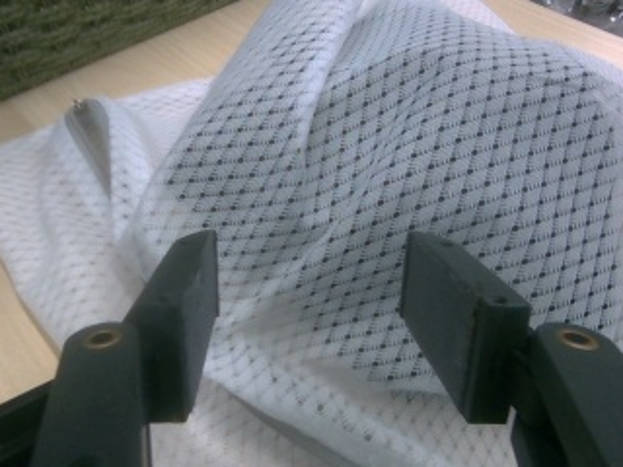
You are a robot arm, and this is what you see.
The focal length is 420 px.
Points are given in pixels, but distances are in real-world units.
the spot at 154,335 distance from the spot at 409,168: 4 in.
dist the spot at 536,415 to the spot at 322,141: 4 in.
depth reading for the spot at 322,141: 6 in.
